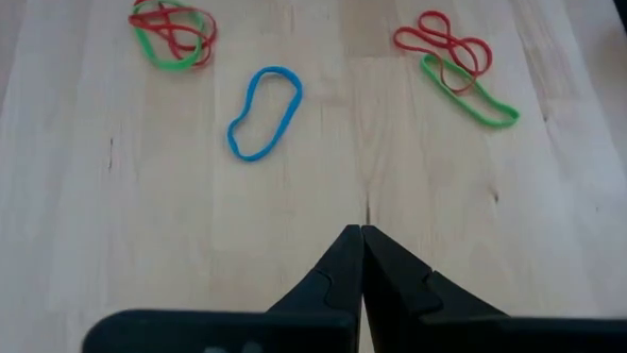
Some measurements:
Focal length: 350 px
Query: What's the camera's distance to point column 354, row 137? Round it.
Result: 23 cm
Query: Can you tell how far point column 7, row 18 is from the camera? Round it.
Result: 25 cm
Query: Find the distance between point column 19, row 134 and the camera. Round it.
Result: 23 cm
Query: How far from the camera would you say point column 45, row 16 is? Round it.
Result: 26 cm
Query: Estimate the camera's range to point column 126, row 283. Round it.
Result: 20 cm
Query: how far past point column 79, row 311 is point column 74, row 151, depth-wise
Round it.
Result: 3 cm
